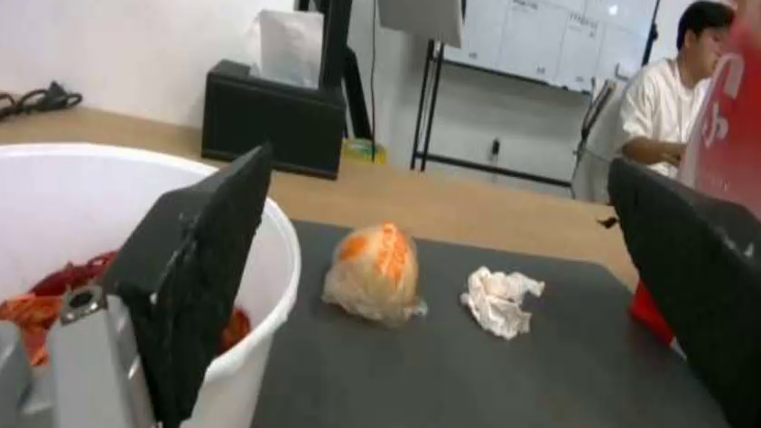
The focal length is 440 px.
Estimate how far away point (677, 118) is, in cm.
214.3
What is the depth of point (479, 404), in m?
0.339
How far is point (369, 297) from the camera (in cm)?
37.9
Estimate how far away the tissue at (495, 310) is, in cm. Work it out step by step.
True size ≈ 6.1 cm
Endpoints: (488, 331), (509, 273)
Apparent size = √((509 - 488)² + (331 - 273)²) = 62 px
Distance = focal length × true size / apparent size = 440 × 6.1 / 62 = 43.3 cm
